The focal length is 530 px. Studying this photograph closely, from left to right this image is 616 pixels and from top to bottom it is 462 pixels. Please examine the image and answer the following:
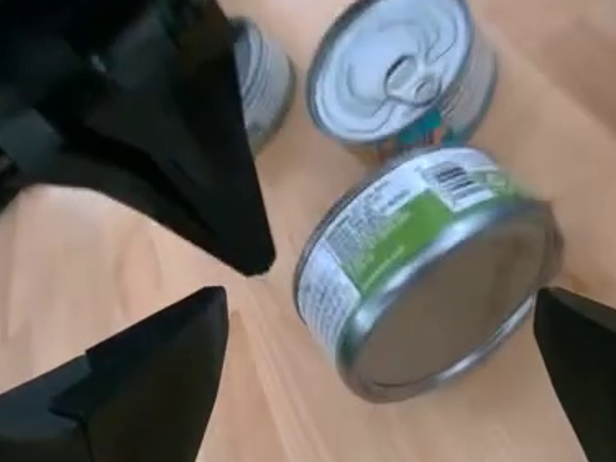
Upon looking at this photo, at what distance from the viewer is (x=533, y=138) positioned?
21.2 centimetres

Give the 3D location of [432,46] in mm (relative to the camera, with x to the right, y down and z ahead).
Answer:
(53, -79, 223)

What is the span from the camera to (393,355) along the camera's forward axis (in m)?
0.156

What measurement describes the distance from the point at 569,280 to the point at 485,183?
70 millimetres

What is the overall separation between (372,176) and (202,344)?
7.7 cm

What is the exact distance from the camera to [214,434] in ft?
0.880

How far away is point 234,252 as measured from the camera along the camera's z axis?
0.178 m

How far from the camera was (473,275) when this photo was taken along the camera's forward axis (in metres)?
0.148

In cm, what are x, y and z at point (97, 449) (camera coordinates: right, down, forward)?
(-2.4, 2.5, 6.3)

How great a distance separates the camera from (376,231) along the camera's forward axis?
14.2 cm

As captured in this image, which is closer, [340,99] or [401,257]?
[401,257]

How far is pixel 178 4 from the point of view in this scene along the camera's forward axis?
144 mm

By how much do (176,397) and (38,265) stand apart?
417mm

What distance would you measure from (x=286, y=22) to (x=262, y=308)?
0.191m

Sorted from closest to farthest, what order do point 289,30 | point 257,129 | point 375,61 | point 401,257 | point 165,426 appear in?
point 165,426 < point 401,257 < point 375,61 < point 257,129 < point 289,30

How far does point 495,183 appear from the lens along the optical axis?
143mm

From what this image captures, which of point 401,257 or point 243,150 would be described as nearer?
point 401,257

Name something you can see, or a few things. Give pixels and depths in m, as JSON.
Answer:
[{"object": "green-labelled can", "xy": [426, 268], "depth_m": 0.135}]
